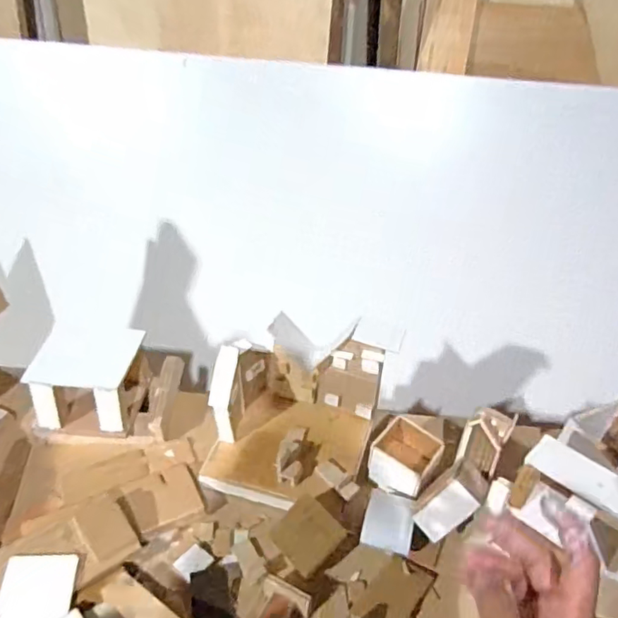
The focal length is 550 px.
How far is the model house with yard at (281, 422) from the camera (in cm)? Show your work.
Edges: (283, 313), (283, 508)
Physical span ≈ 22.5 cm
Span in pixels = 508 - 313 = 195 px
Depth = focal length × physical span / span in pixels = 550 × 22.5 / 195 = 63.5 cm
